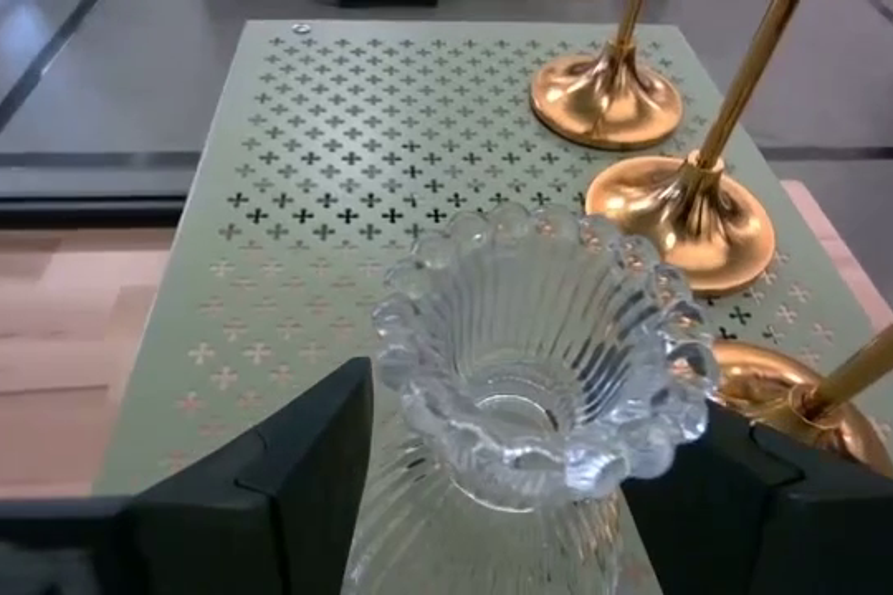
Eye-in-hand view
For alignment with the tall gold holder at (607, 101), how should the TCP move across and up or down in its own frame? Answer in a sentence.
Shift 2.3 inches to the right and 2.1 inches up.
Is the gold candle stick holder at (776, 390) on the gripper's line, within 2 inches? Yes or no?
no
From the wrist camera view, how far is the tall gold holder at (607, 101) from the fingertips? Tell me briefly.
Something like 6.6 inches.
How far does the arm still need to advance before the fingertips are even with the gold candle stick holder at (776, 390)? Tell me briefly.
Close to 1.1 inches.
